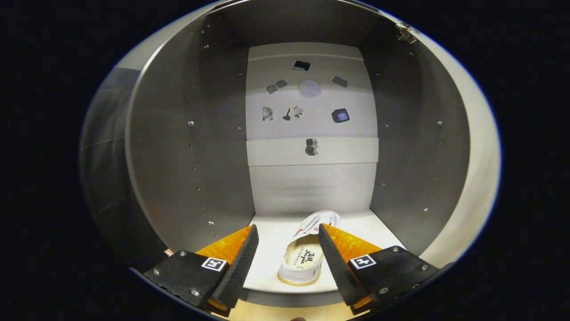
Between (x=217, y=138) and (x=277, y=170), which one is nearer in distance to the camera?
(x=217, y=138)

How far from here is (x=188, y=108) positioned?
0.143 metres

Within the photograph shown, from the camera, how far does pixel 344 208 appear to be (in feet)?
1.224

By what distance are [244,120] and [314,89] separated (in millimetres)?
201

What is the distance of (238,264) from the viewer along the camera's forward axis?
2.93 inches

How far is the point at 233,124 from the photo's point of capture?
0.928 feet

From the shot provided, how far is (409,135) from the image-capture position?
0.193 meters

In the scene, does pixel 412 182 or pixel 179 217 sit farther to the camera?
pixel 412 182

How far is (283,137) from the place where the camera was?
35.2cm

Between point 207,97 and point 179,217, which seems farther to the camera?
point 207,97

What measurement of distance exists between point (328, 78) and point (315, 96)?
0.076 meters

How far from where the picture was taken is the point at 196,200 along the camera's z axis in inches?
6.45

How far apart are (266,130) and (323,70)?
253 mm

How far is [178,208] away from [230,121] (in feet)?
0.693

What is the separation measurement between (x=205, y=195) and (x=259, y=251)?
15.9cm

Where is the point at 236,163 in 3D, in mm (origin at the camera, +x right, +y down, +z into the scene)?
(-111, -7, 297)

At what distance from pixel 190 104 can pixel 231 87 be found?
146 mm

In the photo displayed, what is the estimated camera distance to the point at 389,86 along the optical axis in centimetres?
21.6

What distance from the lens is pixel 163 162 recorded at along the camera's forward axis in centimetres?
11.1

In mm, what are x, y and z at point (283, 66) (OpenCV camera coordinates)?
(-14, -315, 313)

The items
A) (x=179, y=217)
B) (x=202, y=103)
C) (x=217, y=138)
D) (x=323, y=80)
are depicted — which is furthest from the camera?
(x=323, y=80)

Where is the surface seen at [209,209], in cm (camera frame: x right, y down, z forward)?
(-12.0, 7.5, 19.1)

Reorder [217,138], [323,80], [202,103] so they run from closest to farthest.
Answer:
[202,103] → [217,138] → [323,80]
